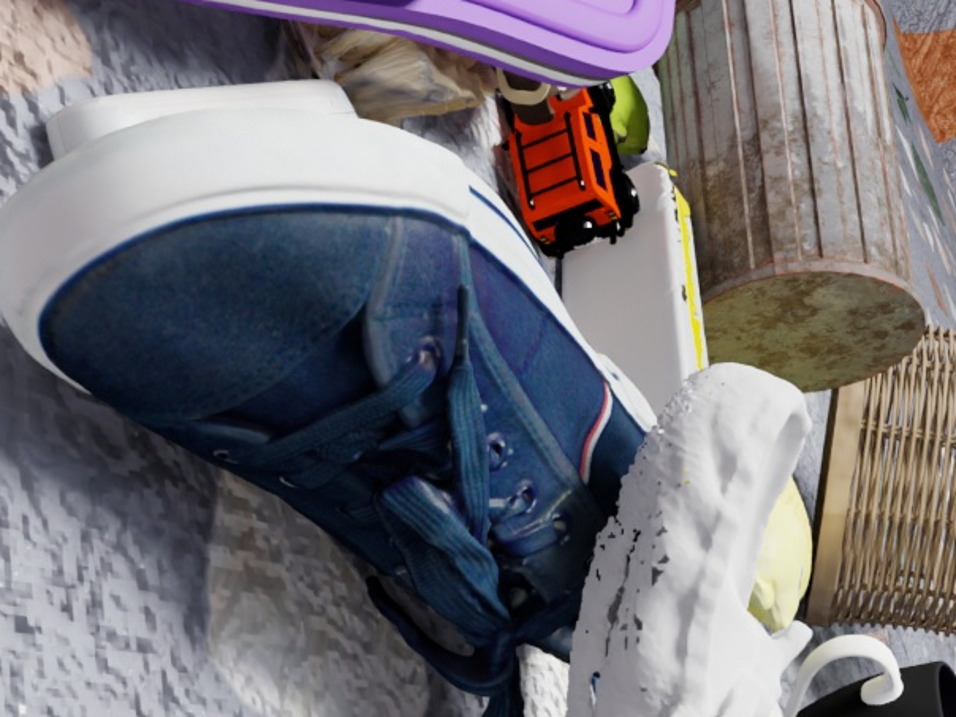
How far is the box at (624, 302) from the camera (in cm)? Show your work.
Opposite edges: (630, 169), (660, 410)
Actual size ≈ 10.7 cm
Size in pixels = √((660 - 630)² + (410 - 169)²) = 243 px
Focal length ≈ 1450 px
Distance = focal length × actual size / size in pixels = 1450 × 10.7 / 243 = 63.8 cm
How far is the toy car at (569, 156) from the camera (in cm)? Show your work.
Opposite edges: (520, 80), (560, 258)
Actual size ≈ 8.4 cm
Size in pixels = √((560 - 520)² + (258 - 80)²) = 182 px
Distance = focal length × actual size / size in pixels = 1450 × 8.4 / 182 = 66.9 cm
